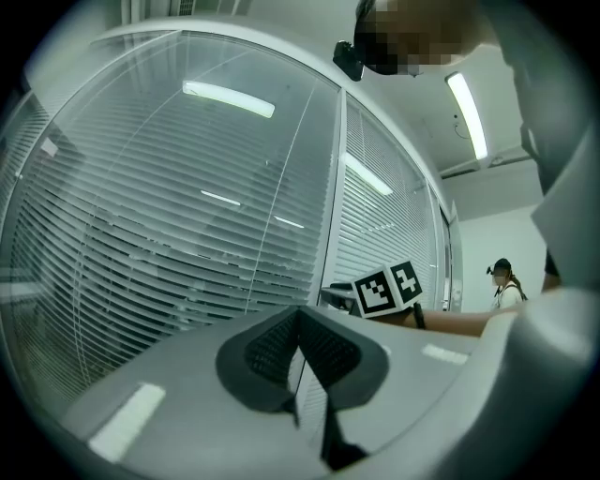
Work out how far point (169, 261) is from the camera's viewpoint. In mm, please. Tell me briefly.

The distance from the camera to point (169, 261) is 215 millimetres.

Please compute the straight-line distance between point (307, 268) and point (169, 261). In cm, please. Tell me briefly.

A straight line from point (307, 268) to point (169, 261) would be 30.5 centimetres long.

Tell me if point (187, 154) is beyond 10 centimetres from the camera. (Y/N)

Y.

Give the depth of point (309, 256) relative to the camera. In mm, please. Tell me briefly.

The distance between the lens and point (309, 256) is 362 millimetres.

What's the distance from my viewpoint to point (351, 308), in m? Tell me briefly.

The camera sees point (351, 308) at a depth of 0.219 metres.

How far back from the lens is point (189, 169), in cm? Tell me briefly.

From the lens, point (189, 169) is about 24.9 centimetres away.

